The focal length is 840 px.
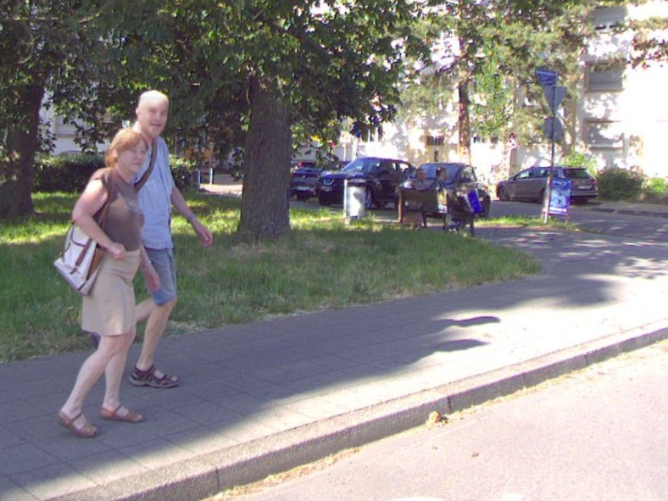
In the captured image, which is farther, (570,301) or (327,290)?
(570,301)

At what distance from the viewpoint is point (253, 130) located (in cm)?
1255

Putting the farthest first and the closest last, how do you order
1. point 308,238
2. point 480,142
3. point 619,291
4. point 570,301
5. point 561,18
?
point 480,142 > point 561,18 > point 308,238 > point 619,291 > point 570,301

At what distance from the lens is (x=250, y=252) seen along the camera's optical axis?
11133 millimetres

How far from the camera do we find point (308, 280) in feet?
29.7

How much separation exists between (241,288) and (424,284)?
2.05 metres

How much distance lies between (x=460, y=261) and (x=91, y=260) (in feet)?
24.7

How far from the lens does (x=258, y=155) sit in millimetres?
12477

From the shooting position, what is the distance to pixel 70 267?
4.14m

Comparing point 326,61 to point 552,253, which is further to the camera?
point 326,61

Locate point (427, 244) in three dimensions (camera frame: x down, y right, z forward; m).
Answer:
(-0.11, 1.29, 12.59)

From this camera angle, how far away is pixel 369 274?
31.9ft

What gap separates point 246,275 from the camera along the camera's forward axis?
8.79 m

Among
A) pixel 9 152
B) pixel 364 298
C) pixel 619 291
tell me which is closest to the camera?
pixel 364 298

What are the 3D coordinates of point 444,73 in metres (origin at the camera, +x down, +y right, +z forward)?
(-8.94, 5.64, 44.99)

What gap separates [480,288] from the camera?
956 cm

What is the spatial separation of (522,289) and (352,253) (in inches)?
85.9

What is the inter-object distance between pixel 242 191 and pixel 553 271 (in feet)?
14.6

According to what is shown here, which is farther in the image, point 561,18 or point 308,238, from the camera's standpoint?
point 561,18

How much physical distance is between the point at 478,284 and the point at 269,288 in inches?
103

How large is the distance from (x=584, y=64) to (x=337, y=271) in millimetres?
44820

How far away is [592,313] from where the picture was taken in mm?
8590

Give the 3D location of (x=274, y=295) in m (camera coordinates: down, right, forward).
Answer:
(0.40, -0.58, 8.05)
